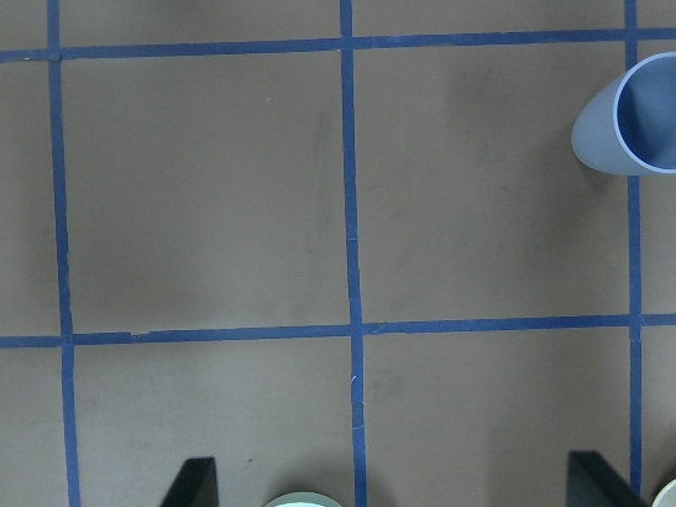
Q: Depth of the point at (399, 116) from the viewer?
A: 47.9 cm
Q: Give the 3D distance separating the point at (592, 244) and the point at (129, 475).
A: 44.2 cm
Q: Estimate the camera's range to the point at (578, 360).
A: 48.6 cm
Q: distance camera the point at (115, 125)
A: 48.2 cm
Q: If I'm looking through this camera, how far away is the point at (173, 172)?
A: 48.3 cm
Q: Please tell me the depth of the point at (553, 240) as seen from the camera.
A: 48.2 cm
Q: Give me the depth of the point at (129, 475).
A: 49.5 cm
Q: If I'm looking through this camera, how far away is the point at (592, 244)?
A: 48.2 cm
